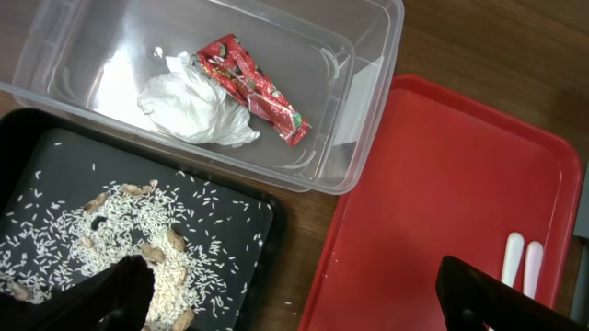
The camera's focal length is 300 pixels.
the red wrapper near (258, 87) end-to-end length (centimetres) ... 13.5
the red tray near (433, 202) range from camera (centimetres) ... 35.8
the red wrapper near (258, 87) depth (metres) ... 0.318
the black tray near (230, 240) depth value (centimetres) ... 31.6
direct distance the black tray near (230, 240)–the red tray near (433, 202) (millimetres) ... 241
